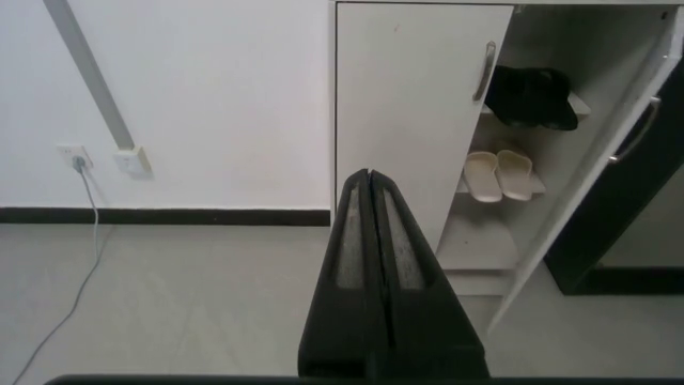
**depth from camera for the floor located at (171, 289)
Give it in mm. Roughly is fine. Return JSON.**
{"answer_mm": 976}

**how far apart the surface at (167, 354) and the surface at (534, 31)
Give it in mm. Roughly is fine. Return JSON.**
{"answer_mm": 1123}

